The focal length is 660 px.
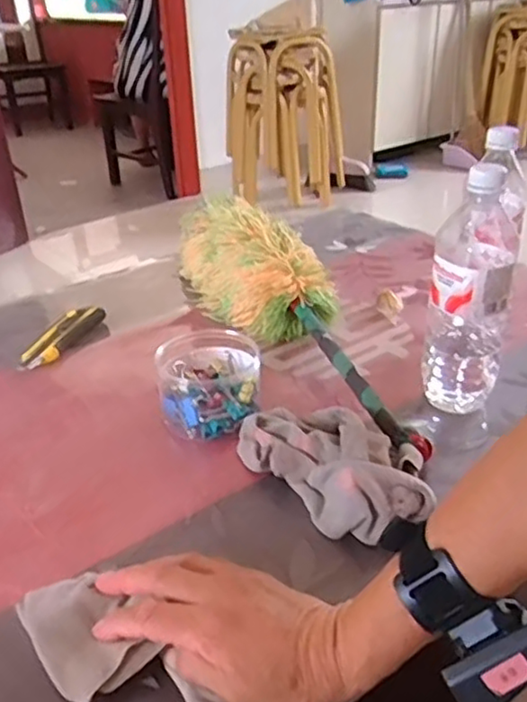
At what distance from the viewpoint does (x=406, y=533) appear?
370mm

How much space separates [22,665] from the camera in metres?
0.41

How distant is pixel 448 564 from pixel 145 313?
63.5 cm

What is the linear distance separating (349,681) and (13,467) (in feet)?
1.17

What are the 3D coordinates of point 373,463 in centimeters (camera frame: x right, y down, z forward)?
(8.6, 8.7, 51.5)

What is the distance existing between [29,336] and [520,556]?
2.153 ft

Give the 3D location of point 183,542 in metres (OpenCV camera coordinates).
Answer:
(-0.063, 0.149, 0.513)

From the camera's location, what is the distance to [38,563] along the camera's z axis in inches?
19.38

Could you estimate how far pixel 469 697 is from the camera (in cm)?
34.2

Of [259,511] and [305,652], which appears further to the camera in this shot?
[259,511]

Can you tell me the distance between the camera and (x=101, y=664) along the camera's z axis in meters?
0.40

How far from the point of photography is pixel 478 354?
2.094 ft

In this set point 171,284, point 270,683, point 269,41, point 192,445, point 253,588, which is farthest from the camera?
point 269,41

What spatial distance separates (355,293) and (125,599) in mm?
577

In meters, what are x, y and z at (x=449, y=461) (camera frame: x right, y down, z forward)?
(0.166, 0.099, 0.593)

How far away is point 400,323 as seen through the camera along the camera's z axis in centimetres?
82.3

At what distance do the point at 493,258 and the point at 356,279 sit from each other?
0.34 metres

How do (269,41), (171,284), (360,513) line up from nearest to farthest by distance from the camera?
1. (360,513)
2. (171,284)
3. (269,41)

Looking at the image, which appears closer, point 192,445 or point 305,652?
point 305,652

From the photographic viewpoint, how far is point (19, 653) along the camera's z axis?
1.374 ft

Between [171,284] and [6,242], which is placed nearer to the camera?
[171,284]

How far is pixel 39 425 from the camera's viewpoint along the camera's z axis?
640 mm

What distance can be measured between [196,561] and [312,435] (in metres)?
0.16
